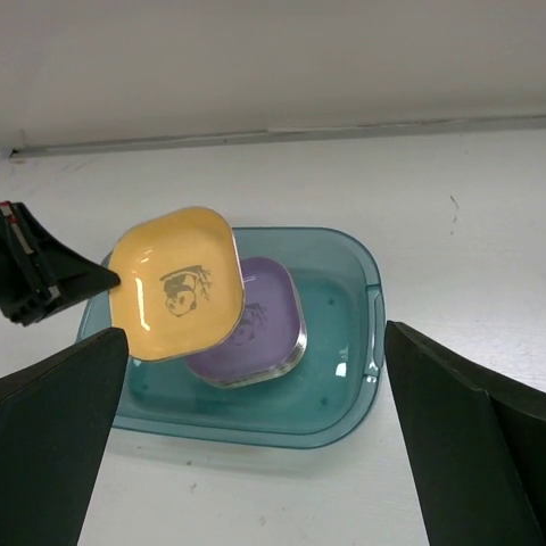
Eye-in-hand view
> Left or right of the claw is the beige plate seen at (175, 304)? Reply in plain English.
In this image, the beige plate seen at (175, 304) sits on the gripper's left.
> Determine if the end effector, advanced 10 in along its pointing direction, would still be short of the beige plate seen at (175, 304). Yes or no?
no
